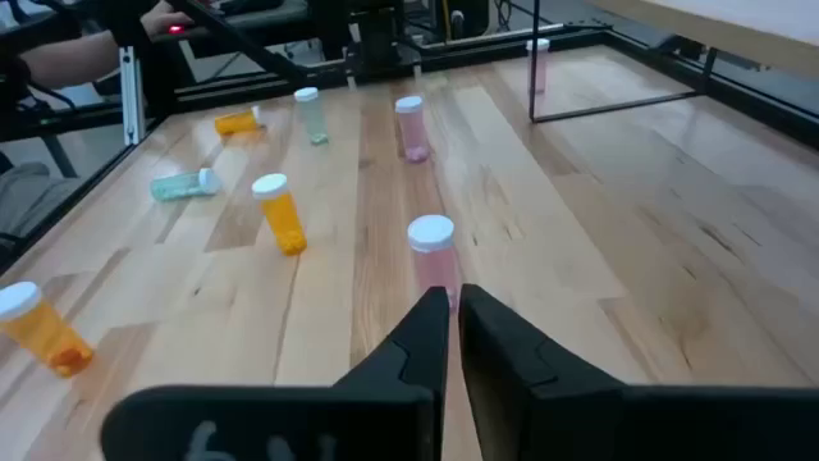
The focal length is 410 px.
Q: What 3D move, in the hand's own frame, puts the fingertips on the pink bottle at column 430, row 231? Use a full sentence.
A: The gripper should go 0.1 inches left, 1.0 inches down and 4.8 inches forward.
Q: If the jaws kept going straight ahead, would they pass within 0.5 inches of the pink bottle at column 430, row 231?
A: no
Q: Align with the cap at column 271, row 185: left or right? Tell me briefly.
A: Left, no doubt.
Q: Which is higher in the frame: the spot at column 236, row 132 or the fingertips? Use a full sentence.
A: In the frame, the spot at column 236, row 132 appears higher than the fingertips.
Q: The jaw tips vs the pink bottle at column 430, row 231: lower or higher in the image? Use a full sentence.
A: The jaw tips are lower in the image.
